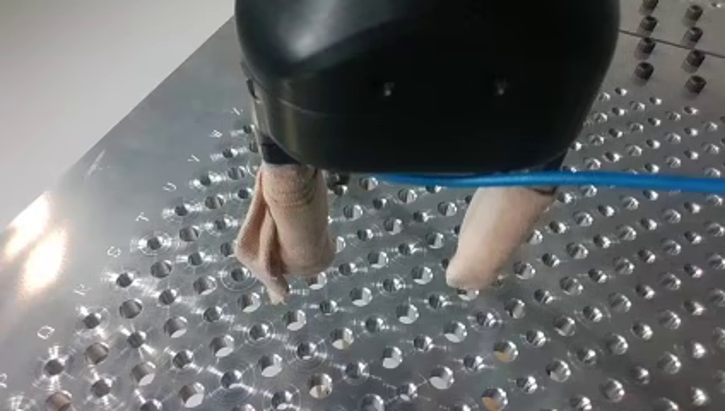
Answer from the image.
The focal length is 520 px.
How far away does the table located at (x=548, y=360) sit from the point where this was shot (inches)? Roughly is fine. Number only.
8
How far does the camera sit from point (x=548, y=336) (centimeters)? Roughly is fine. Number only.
21
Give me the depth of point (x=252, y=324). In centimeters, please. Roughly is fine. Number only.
20
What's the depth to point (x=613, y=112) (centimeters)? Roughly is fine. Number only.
30
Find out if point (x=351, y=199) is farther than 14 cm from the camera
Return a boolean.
true
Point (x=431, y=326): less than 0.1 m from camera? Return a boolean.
false
